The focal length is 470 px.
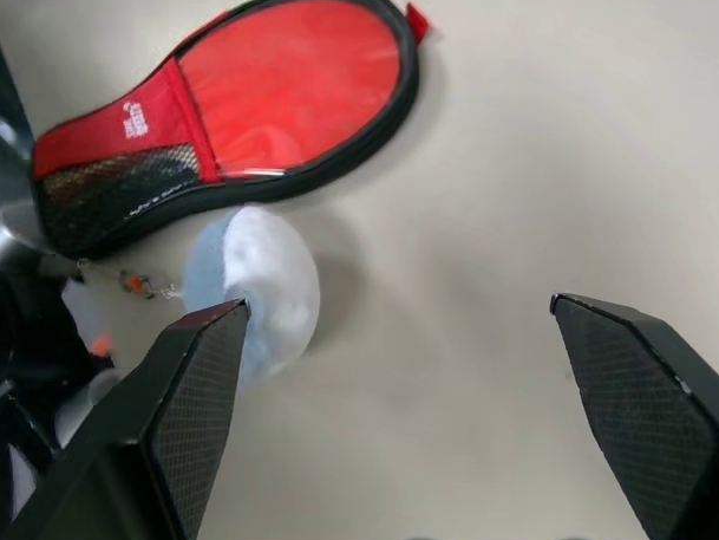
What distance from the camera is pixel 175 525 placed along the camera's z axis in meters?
0.065

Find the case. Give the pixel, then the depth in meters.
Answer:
[253, 96], 0.306 meters

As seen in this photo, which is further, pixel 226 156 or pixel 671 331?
pixel 226 156

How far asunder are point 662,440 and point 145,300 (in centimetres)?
28.1

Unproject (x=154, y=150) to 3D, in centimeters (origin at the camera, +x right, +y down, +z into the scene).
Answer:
(-13.3, -7.7, 29.8)

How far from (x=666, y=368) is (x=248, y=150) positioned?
0.868 ft

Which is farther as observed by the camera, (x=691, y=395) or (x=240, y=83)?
(x=240, y=83)

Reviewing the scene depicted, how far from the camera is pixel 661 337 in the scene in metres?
0.075

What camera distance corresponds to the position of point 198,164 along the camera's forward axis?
0.290m

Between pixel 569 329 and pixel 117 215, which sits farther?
pixel 117 215

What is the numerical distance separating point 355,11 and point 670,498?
32.8 cm

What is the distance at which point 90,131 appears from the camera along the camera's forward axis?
0.308 m

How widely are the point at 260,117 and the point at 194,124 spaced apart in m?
0.044

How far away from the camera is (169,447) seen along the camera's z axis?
63mm

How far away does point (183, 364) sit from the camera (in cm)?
7.0

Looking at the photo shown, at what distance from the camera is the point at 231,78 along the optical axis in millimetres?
314

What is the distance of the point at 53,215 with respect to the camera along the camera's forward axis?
0.295 m

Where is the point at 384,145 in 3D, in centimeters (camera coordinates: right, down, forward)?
(1.6, -7.8, 29.5)
